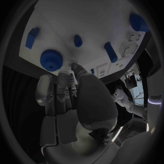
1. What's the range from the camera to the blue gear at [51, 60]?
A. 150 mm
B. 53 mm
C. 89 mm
C. 89 mm
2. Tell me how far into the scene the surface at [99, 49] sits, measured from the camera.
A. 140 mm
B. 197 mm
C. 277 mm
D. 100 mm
D. 100 mm
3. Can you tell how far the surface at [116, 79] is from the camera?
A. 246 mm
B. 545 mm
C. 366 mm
B. 545 mm
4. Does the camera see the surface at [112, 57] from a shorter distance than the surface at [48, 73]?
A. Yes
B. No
A. Yes
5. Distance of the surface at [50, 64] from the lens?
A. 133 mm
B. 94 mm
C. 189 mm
B. 94 mm
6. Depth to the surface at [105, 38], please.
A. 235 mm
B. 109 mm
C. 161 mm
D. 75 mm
D. 75 mm
